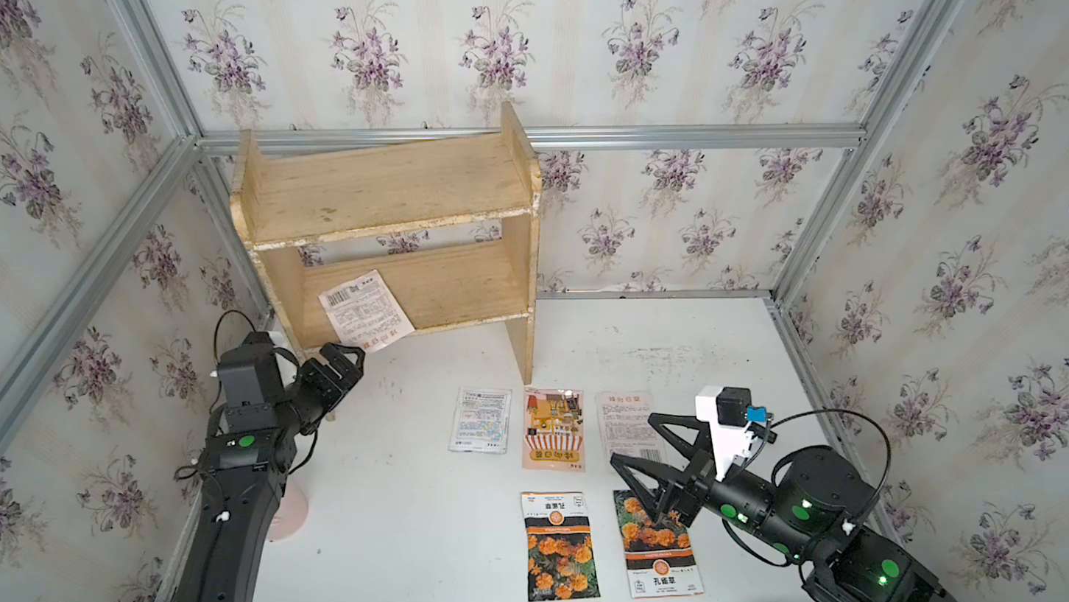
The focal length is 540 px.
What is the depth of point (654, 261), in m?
1.22
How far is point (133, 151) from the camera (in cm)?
83.1
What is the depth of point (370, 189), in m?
0.77
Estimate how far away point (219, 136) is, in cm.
94.4
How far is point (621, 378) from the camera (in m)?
1.09
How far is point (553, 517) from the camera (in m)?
0.90
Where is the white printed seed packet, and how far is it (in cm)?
(482, 415), 102.2 cm
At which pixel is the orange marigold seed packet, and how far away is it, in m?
(561, 563), 0.846 m
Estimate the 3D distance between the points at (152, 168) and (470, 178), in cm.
52.4
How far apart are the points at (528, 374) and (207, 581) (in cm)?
69.2
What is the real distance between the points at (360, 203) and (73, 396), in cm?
46.1
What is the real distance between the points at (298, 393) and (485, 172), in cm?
41.3
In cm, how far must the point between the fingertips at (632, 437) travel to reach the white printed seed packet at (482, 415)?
44.3
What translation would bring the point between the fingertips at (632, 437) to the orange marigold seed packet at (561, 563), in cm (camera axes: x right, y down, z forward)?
-6.1, 23.5, 22.2
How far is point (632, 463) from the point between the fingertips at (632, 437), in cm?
6.0
